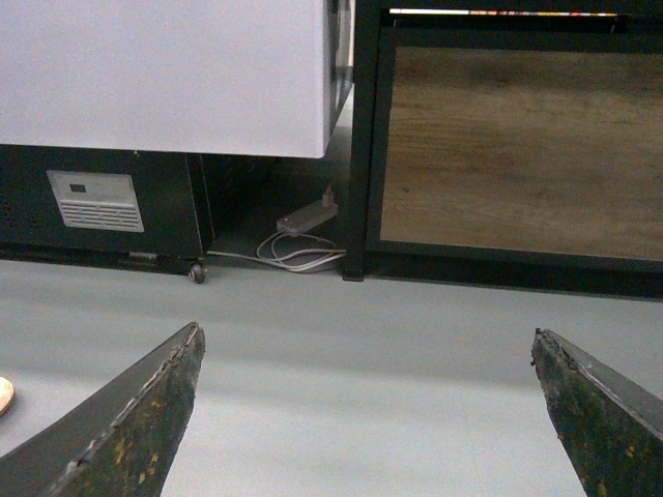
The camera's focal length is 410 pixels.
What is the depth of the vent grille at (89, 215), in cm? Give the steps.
Real span ≈ 20.5 cm
Endpoints: (61, 213), (140, 219)
Span in the image = √((140 - 61)² + (219 - 213)²) = 79 px
Distance from the camera = focal length · real span / span in the image = 410 · 20.5 / 79 = 106.4 cm
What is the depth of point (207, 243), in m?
1.065
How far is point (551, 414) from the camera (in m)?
0.092
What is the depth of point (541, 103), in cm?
82.1
